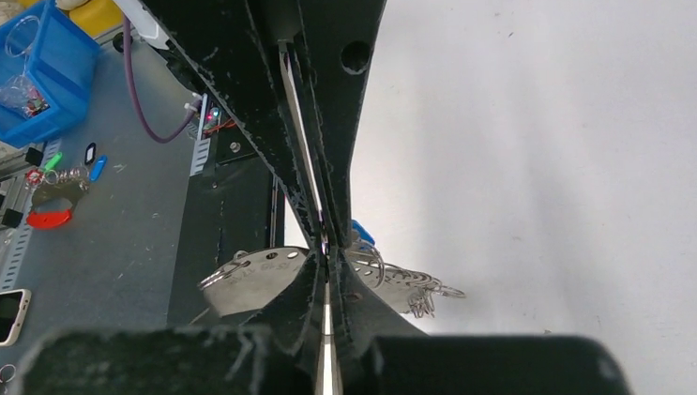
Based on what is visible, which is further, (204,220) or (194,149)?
(194,149)

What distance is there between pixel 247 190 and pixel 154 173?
0.600 feet

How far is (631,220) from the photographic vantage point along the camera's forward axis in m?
0.32

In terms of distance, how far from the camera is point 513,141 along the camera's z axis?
38.8cm

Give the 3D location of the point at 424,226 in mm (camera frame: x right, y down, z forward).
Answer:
(71, 28, 385)

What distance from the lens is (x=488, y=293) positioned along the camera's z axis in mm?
339

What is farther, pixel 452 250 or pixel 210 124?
pixel 210 124

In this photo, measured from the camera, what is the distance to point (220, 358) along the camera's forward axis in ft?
0.10

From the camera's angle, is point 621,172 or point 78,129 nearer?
point 621,172

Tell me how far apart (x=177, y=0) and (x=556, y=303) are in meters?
0.33

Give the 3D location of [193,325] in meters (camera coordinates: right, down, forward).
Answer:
(-0.172, 0.142, 0.437)

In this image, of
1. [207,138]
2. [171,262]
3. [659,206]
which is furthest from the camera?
[207,138]

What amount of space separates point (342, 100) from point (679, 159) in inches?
13.46

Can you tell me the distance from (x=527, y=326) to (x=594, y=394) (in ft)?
1.06

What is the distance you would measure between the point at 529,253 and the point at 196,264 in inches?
14.11

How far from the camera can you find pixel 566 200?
0.35m

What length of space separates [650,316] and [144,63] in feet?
2.58

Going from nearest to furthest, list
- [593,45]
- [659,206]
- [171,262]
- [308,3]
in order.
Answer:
[308,3] → [659,206] → [593,45] → [171,262]

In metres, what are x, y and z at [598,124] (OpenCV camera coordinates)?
(0.219, -0.064, 0.365)

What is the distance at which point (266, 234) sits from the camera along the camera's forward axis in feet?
1.49

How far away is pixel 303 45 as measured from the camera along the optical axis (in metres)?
0.10

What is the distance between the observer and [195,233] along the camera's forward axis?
19.45 inches

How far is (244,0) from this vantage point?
83 mm
